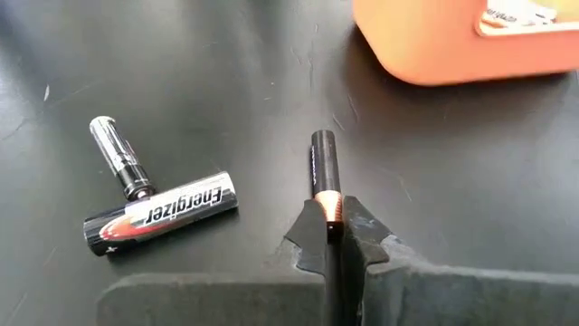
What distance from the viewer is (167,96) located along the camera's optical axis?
0.145 meters

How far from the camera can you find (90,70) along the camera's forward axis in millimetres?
152

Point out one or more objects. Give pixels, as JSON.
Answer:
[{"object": "coppery band", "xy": [329, 206]}]

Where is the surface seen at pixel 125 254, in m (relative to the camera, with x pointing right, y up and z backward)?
(-0.057, -0.031, -0.100)

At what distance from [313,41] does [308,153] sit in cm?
8.7

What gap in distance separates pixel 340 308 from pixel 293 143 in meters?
0.073

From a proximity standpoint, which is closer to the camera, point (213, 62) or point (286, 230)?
point (286, 230)

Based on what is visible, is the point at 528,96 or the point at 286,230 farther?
the point at 528,96

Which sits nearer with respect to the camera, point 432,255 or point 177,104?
point 432,255

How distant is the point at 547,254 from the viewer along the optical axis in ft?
0.360

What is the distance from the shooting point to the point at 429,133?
0.142 meters

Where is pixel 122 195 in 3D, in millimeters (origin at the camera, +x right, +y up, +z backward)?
(-65, -12, -112)

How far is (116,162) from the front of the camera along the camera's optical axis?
113mm

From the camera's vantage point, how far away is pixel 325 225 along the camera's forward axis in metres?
0.085

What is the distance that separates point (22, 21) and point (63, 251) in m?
0.160

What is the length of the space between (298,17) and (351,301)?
0.181m

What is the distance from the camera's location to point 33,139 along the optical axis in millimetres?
125

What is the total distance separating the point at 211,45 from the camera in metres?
0.171
